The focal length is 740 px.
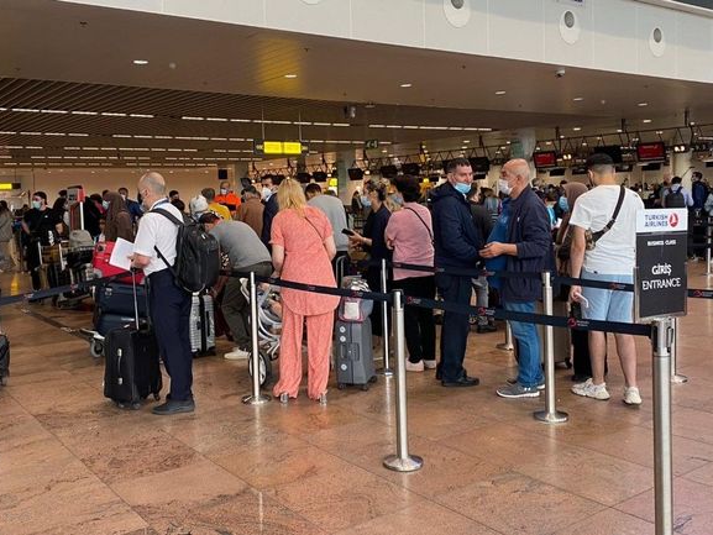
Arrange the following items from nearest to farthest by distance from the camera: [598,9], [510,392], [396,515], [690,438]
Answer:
[396,515] < [690,438] < [510,392] < [598,9]

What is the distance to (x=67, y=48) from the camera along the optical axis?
1023 centimetres

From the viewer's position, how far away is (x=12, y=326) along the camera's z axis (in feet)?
33.0

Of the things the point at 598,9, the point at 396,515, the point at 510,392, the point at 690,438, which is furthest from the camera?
the point at 598,9

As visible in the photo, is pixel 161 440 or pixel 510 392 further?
pixel 510 392

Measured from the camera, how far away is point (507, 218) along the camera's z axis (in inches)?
228

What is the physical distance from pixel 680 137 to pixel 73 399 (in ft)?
94.8

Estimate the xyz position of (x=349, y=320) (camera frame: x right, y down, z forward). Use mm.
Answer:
(-61, 425, 5936)

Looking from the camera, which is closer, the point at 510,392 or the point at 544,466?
the point at 544,466

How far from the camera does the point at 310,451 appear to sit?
4501mm

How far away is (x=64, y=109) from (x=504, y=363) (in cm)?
1449

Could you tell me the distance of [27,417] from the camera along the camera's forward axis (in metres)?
5.49

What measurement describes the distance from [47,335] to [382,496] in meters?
6.75

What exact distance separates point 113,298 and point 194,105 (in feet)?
37.4

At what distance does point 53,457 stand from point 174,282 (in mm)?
1429

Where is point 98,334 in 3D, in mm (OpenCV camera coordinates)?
(-2659, 687, 7542)

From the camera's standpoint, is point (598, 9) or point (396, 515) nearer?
point (396, 515)

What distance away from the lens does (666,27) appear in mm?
13579

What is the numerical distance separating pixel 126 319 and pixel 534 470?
4.72 meters

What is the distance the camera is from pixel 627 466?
412 centimetres

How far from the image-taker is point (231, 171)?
146 feet

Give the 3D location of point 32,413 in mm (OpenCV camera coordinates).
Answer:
(-2477, 1116, 5586)

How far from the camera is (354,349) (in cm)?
591
